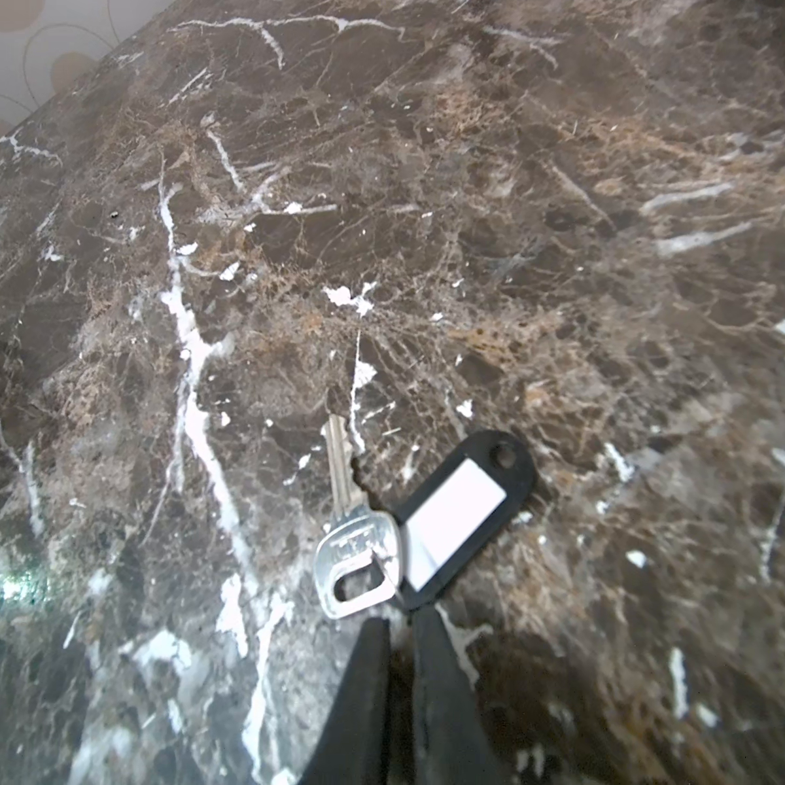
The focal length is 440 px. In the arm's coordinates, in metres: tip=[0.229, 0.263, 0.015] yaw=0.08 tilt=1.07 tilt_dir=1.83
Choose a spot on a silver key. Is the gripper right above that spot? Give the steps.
Silver key: at (337, 456)
Going straight down, the gripper lands at: (410, 642)
Gap right in the picture ≈ -0.021 m
Gap up in the picture ≈ 0.045 m
Picture right, in the arm's axes = (cos(yaw), sin(yaw)) = (cos(0.08), sin(0.08)) = (0.997, 0.080)
Picture up, in the arm's axes = (-sin(yaw), cos(yaw)) = (-0.080, 0.997)
Move = gap right · picture right + gap up · picture up = -0.021 · (0.997, 0.080) + 0.045 · (-0.080, 0.997) = (-0.025, 0.043) m
Target = tip + move = (0.229, 0.263) + (-0.025, 0.043) = (0.204, 0.306) m
Distance to move = √((-0.025)² + 0.043²) = 0.050 m
Lined up (within 0.02 m)? 0.050 ≥ 0.02, so no
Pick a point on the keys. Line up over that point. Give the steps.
Keys: at (364, 538)
Going straight down, the gripper lands at: (410, 642)
Gap right in the picture ≈ -0.011 m
Gap up in the picture ≈ 0.022 m
Picture right, in the arm's axes = (cos(yaw), sin(yaw)) = (cos(0.08), sin(0.08)) = (0.997, 0.080)
Picture up, in the arm's axes = (-sin(yaw), cos(yaw)) = (-0.080, 0.997)
Move = gap right · picture right + gap up · picture up = -0.011 · (0.997, 0.080) + 0.022 · (-0.080, 0.997) = (-0.013, 0.021) m
Target = tip + move = (0.229, 0.263) + (-0.013, 0.021) = (0.216, 0.284) m
Distance to move = √((-0.013)² + 0.021²) = 0.025 m
Lined up already (within 0.02 m)? 0.025 ≥ 0.02, so no
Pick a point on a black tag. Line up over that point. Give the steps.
Black tag: at (511, 453)
Going straight down, the gripper lands at: (410, 642)
Gap right in the picture ≈ 0.028 m
Gap up in the picture ≈ 0.038 m
Picture right, in the arm's axes = (cos(yaw), sin(yaw)) = (cos(0.08), sin(0.08)) = (0.997, 0.080)
Picture up, in the arm's axes = (-sin(yaw), cos(yaw)) = (-0.080, 0.997)
Move = gap right · picture right + gap up · picture up = 0.028 · (0.997, 0.080) + 0.038 · (-0.080, 0.997) = (0.025, 0.040) m
Target = tip + move = (0.229, 0.263) + (0.025, 0.040) = (0.254, 0.303) m
Distance to move = √(0.025² + 0.040²) = 0.047 m
Lined up already (within 0.02 m)? 0.047 ≥ 0.02, so no
